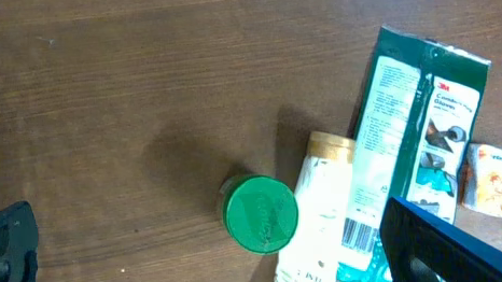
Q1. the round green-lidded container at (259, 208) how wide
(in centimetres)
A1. Somewhere near 6.9 centimetres.

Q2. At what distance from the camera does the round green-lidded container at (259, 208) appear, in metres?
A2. The camera is 0.308 metres from the round green-lidded container at (259, 208).

